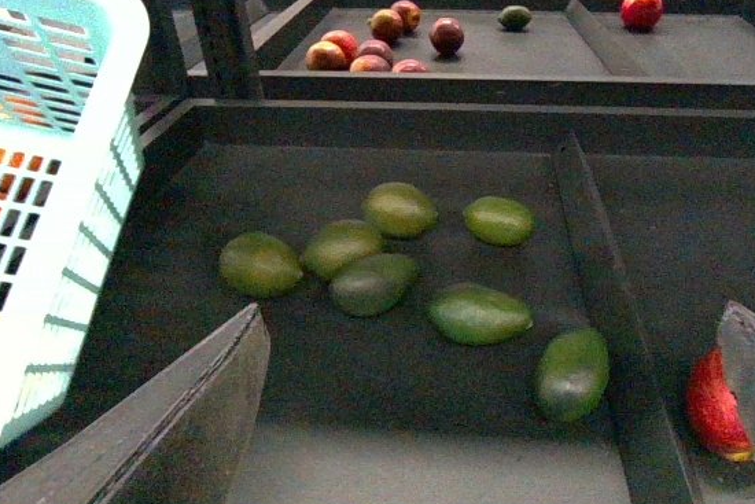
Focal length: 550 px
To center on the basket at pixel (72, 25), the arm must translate left.
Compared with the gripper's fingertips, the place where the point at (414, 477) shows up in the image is lower.
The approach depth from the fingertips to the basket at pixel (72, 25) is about 0.280 m.
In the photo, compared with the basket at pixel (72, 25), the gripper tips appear lower.
